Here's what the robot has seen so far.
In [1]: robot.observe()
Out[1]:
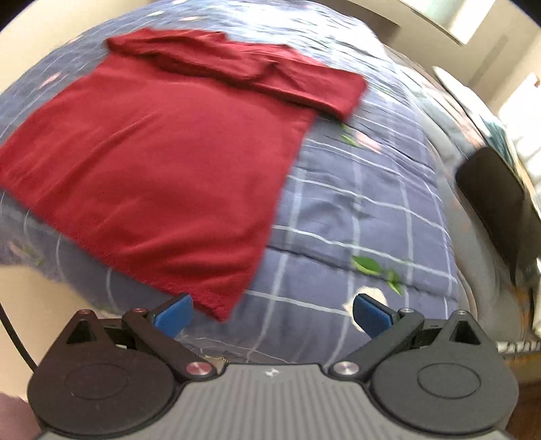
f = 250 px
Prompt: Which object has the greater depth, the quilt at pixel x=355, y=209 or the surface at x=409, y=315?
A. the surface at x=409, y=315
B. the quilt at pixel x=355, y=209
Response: B

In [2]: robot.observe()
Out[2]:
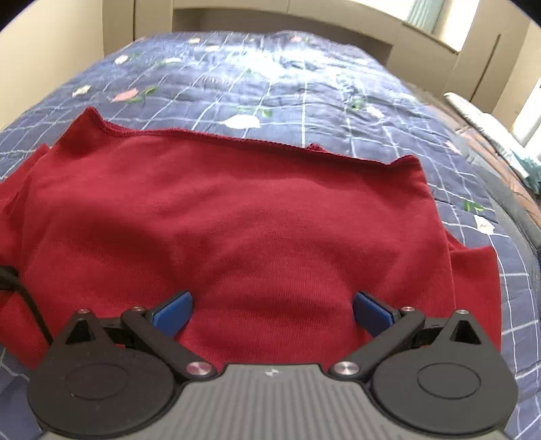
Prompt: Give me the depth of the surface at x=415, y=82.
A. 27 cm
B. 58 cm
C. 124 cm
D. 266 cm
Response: C

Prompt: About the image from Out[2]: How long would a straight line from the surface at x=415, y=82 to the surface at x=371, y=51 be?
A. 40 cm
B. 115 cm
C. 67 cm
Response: A

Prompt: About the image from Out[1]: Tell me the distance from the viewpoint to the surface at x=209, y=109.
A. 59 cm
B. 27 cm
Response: B

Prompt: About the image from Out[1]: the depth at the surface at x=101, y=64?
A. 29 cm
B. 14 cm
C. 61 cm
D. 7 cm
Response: A

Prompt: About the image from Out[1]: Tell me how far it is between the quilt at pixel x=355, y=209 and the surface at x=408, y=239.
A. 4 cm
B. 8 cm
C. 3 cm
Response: B

